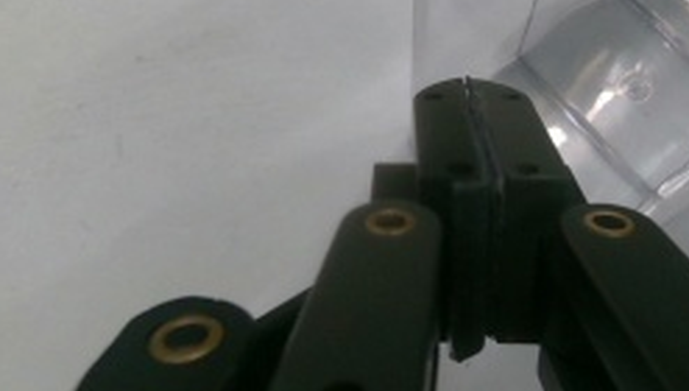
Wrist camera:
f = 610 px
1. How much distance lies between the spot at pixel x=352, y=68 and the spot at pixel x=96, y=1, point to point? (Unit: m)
About 0.079 metres
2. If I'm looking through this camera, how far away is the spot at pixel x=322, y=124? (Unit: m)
About 0.166 metres
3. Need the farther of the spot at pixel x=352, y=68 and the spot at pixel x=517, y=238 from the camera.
The spot at pixel x=352, y=68
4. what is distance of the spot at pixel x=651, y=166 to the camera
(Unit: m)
About 0.153 metres
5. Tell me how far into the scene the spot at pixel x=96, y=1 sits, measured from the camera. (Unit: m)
About 0.187 metres
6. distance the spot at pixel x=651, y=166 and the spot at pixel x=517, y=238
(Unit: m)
About 0.088 metres
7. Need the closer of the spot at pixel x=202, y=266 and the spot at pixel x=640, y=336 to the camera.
The spot at pixel x=640, y=336
